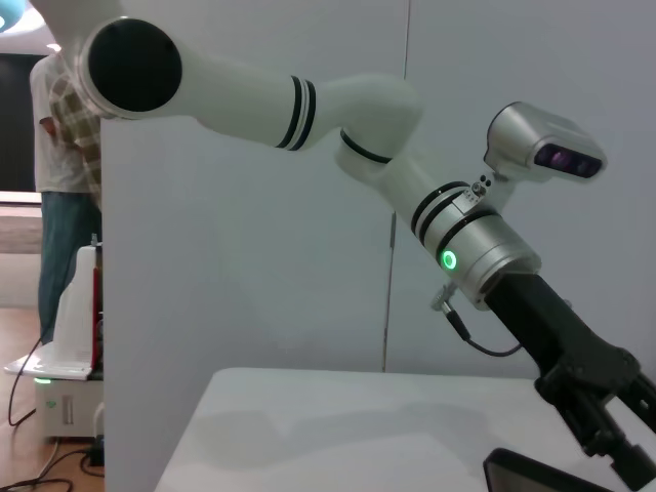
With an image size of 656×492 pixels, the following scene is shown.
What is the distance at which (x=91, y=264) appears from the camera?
1991mm

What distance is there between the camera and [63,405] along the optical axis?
1.988 metres

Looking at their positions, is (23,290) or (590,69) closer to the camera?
(590,69)

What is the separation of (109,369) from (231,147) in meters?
0.352

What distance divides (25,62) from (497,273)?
4651 mm

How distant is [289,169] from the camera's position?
78.5cm

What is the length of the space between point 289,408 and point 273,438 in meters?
0.070

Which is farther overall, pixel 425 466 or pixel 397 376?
pixel 397 376

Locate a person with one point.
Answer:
[67,195]

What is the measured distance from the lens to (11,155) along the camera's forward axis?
4.437m

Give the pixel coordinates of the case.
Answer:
(533,474)

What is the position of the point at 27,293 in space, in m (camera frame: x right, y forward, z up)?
(-1.715, 3.494, -0.252)

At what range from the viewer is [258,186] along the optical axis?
2.595 feet

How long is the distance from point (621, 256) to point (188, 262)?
1.842ft

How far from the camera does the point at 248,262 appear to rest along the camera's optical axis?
2.665 ft

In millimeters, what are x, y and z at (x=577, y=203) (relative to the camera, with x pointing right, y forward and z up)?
(306, 790, 57)

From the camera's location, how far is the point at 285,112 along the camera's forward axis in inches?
18.52

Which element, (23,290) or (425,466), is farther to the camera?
(23,290)

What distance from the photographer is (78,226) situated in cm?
216.8
